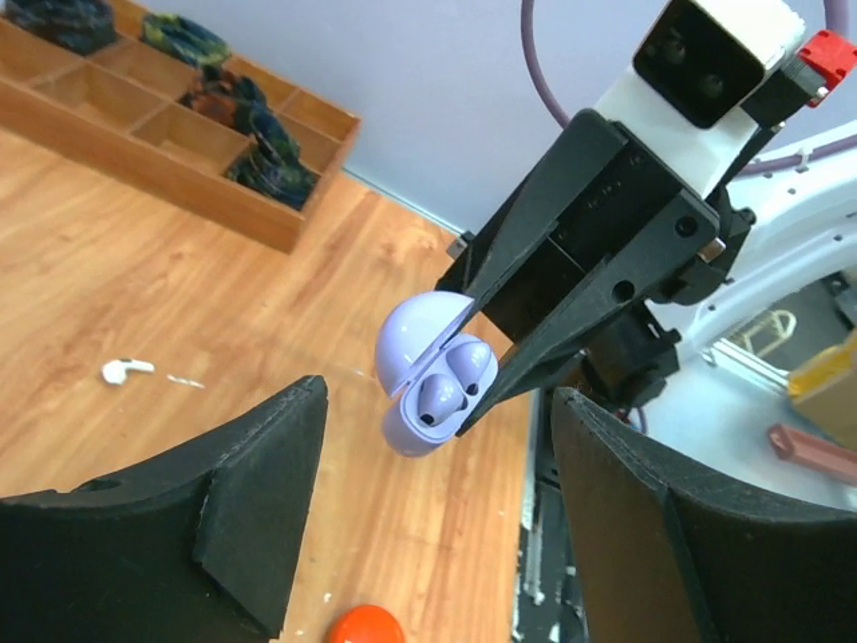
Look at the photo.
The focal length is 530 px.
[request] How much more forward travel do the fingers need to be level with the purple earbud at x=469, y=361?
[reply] 1.9 centimetres.
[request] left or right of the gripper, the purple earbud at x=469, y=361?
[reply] Right.
